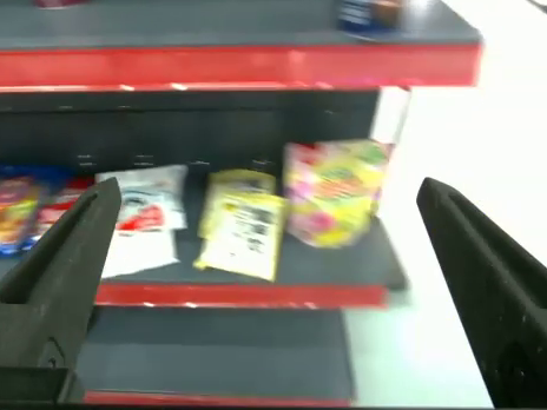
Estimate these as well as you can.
Question: the depth at the spot at (494,365)? A rough figure will do. Use a full sentence.
Answer: From the viewpoint of this photo, the spot at (494,365) is 90 millimeters away.

Question: Please compute the straight-line distance between the spot at (147,295) and the spot at (251,350). A rough figure will do. Use a full sentence.
Answer: The spot at (251,350) lies at a distance from the spot at (147,295) of about 436 millimeters.

Question: Roughly how far is the spot at (246,213) from the spot at (494,365) in the actual scene? A rough figure will do. Use a full sentence.
Answer: As the crow flies, the spot at (246,213) to the spot at (494,365) is 679 millimeters.

